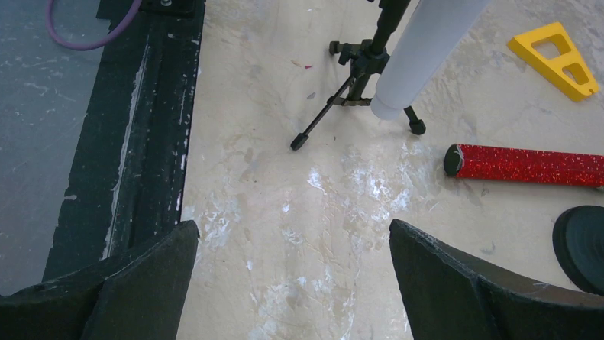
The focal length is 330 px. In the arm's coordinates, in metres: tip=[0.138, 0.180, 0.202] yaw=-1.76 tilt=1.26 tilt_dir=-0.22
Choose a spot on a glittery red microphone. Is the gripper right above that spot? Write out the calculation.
Glittery red microphone: pixel (479, 162)
Where the gripper would land: (268, 300)
Offset right in the picture: about 0.224 m
Offset up in the picture: about 0.143 m
Picture right, in the arm's axes = (cos(yaw), sin(yaw)) = (cos(-1.76), sin(-1.76)) = (-0.188, -0.982)
Picture up, in the arm's axes = (-sin(yaw), cos(yaw)) = (0.982, -0.188)
Move = offset right * picture right + offset up * picture up = 0.224 * (-0.188, -0.982) + 0.143 * (0.982, -0.188) = (0.098, -0.247) m
New position = tip + move = (0.138, 0.180) + (0.098, -0.247) = (0.236, -0.067) m
Length of the move = sqrt(0.098^2 + (-0.247)^2) = 0.266 m
Lined up (within 0.02 m)? 0.266 >= 0.02, so no
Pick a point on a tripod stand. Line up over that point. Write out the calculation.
Tripod stand: pixel (366, 55)
Where the gripper would land: (268, 300)
Offset right in the picture: about 0.082 m
Offset up in the picture: about 0.216 m
Picture right, in the arm's axes = (cos(yaw), sin(yaw)) = (cos(-1.76), sin(-1.76)) = (-0.188, -0.982)
Picture up, in the arm's axes = (-sin(yaw), cos(yaw)) = (0.982, -0.188)
Move = offset right * picture right + offset up * picture up = 0.082 * (-0.188, -0.982) + 0.216 * (0.982, -0.188) = (0.197, -0.121) m
New position = tip + move = (0.138, 0.180) + (0.197, -0.121) = (0.335, 0.059) m
Length of the move = sqrt(0.197^2 + (-0.121)^2) = 0.231 m
Lined up to begin with (within 0.02 m)? 0.231 >= 0.02, so no
